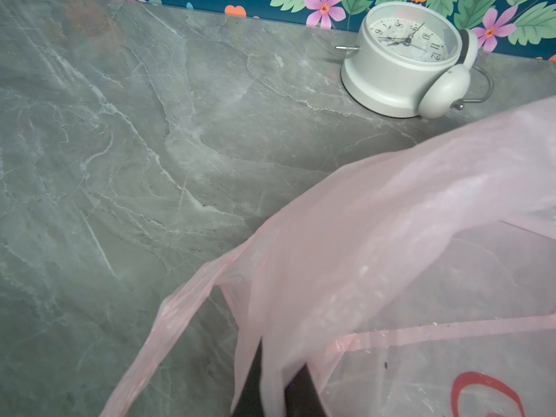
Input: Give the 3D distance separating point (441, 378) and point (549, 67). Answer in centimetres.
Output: ~43.1cm.
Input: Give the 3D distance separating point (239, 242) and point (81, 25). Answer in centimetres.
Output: ~33.4cm.
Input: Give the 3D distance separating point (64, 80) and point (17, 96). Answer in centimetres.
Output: ~4.3cm.
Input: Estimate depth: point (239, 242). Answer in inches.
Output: ~7.4in.
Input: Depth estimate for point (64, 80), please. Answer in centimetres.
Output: ~25.2cm.
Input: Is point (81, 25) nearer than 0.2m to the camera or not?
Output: No.
